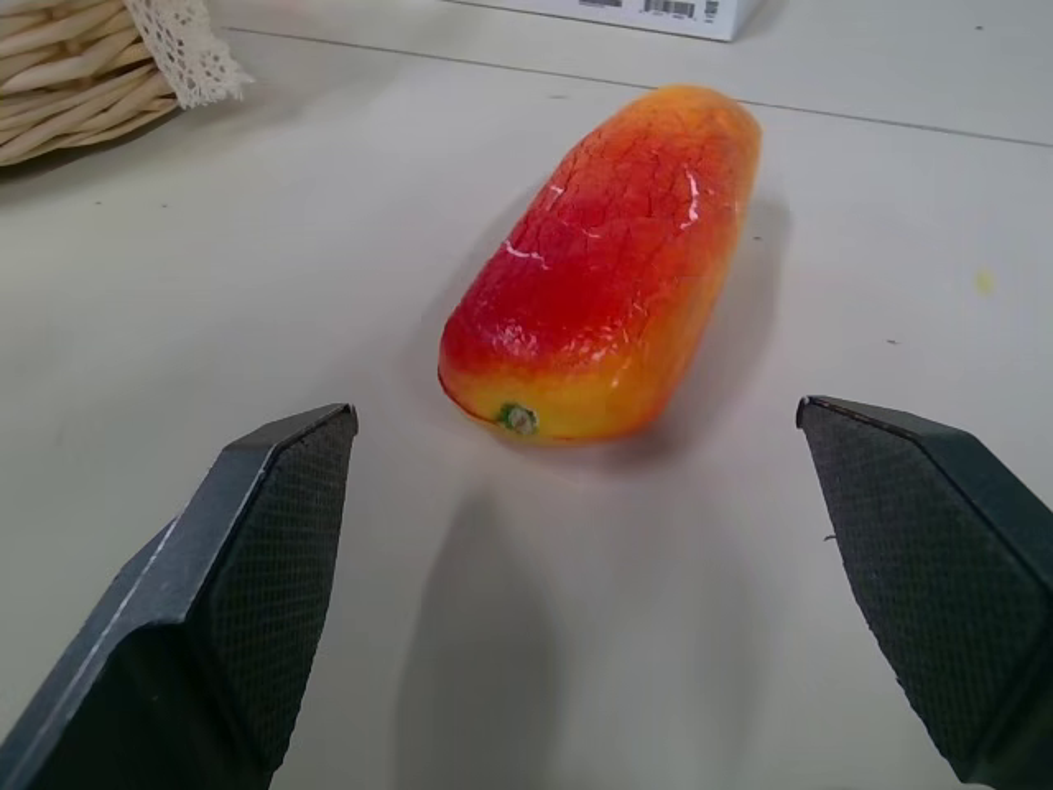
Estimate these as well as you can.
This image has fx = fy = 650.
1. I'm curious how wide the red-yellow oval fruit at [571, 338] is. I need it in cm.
5.0
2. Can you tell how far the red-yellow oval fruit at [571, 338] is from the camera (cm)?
12.6
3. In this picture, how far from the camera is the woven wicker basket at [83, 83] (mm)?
207
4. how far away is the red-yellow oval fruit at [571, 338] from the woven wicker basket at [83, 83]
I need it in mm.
194
